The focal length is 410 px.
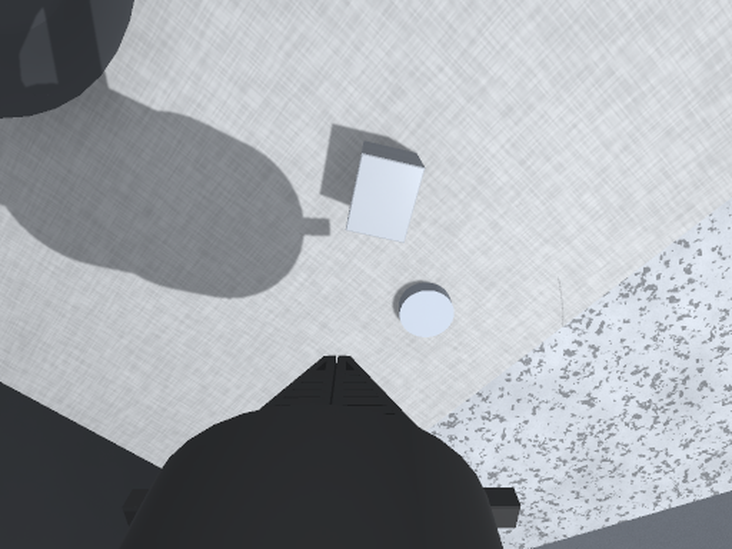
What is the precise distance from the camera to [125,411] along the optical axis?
0.300m

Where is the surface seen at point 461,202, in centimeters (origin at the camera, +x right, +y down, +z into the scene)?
(5.3, -4.0, 22.8)

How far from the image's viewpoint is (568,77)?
0.658ft

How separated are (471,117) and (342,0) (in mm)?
82

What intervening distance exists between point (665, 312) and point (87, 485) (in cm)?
63.9

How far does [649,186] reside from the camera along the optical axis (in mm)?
223

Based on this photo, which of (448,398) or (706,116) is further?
(448,398)

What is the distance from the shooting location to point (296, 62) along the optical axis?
200 mm

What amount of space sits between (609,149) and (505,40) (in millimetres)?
79

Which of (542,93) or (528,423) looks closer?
(542,93)

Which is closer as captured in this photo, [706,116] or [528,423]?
[706,116]

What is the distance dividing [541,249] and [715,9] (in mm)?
132

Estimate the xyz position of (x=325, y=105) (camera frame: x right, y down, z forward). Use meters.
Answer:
(-0.021, -0.086, 0.208)

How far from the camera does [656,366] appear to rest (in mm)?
277

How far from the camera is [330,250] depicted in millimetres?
242

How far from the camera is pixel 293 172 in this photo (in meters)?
0.223

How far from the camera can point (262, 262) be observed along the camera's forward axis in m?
0.246
